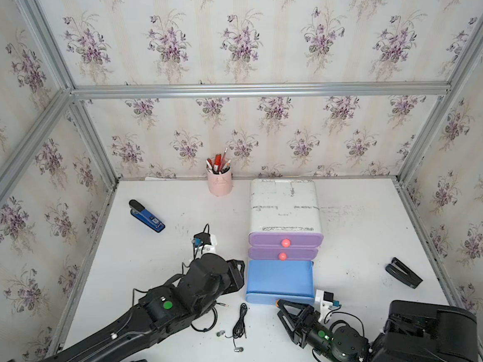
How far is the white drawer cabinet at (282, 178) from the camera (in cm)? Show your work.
Real size ≈ 18.9 cm
Endpoints: (250, 179), (314, 178)
Size in pixels = √((314 - 250)² + (179 - 178)²) = 64 px
Focal length ≈ 300 px
Distance from the camera = focal length · real size / size in pixels = 300 · 18.9 / 64 = 88.6 cm
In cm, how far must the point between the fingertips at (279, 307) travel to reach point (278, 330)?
9.9
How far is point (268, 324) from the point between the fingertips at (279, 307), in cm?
10.4
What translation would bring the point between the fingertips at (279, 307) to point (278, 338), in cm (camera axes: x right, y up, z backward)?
0.2, -10.1, -4.5
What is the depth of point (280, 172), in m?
1.262
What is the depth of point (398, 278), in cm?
94.8
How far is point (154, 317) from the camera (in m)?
0.513
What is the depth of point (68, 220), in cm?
98.1
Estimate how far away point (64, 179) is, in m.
0.962
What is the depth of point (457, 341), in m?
0.456
